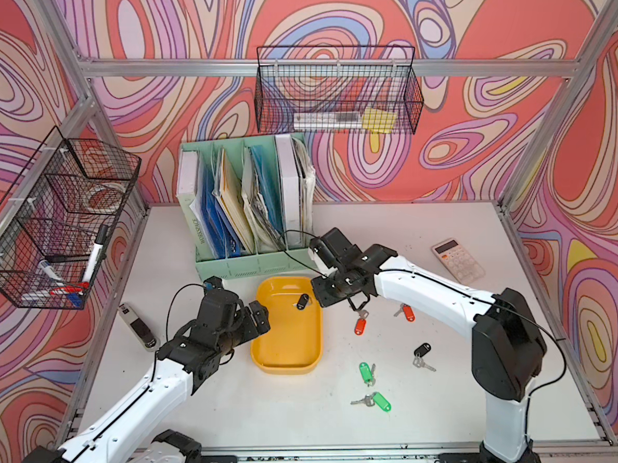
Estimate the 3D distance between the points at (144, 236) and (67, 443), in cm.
79.6
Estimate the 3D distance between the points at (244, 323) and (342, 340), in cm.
29.0
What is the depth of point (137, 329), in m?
0.903
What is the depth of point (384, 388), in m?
0.866
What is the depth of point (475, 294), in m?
0.531
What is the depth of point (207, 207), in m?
0.910
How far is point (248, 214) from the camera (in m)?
0.954
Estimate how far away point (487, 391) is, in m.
0.535
